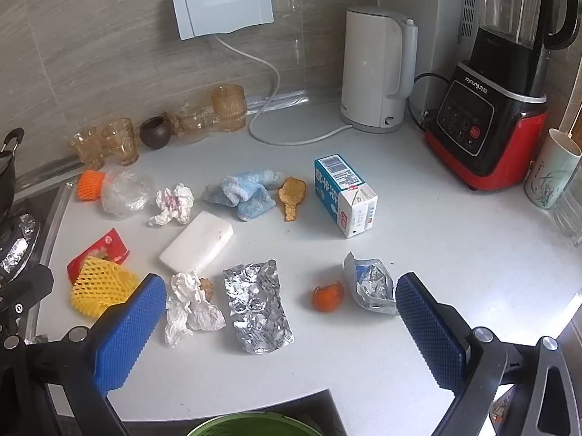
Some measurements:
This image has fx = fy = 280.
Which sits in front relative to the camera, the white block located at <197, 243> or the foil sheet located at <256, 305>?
The foil sheet, it seems.

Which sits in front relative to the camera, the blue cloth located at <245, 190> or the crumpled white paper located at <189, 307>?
The crumpled white paper, it seems.

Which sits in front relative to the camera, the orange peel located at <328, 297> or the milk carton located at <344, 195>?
The orange peel, it seems.

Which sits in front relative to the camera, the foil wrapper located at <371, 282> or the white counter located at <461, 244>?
The foil wrapper, it seems.

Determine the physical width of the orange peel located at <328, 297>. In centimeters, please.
Best guess: 3.6 cm.

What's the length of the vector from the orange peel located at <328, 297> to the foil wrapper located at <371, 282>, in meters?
approx 0.050 m

